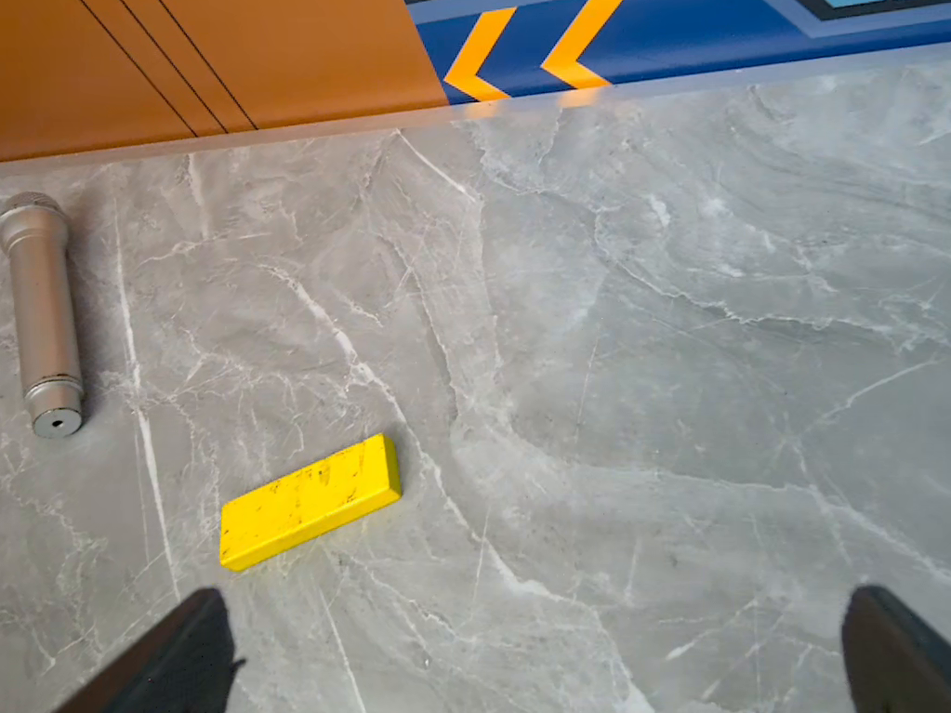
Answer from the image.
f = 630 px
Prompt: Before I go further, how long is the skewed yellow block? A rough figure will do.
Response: 0.09 meters

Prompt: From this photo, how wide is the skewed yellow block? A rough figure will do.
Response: 0.03 meters

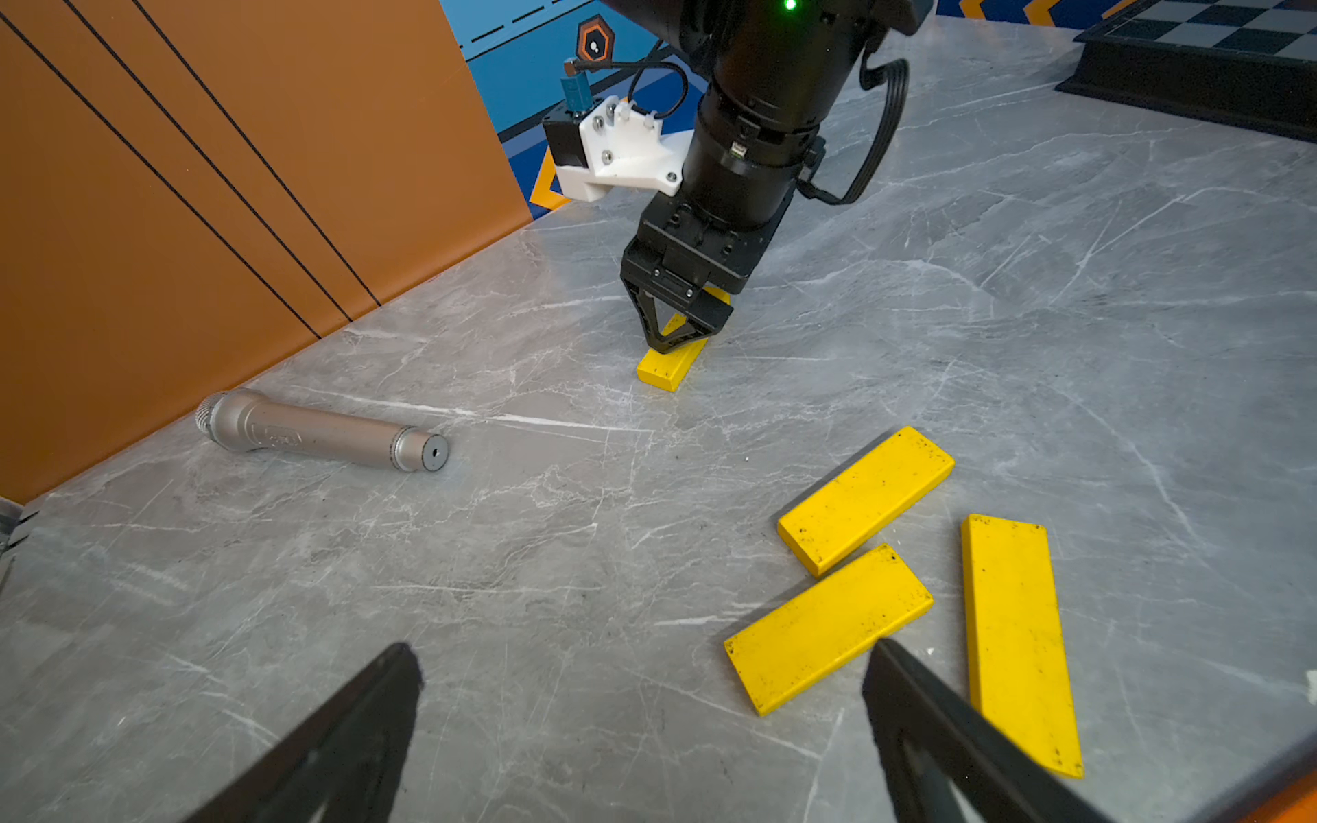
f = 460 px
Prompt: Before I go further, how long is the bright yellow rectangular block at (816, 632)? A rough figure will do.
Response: 0.09 meters

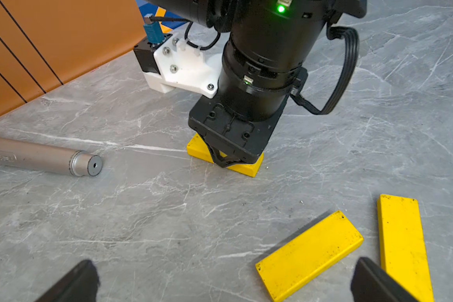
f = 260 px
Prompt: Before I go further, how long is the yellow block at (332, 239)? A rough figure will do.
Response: 0.09 meters

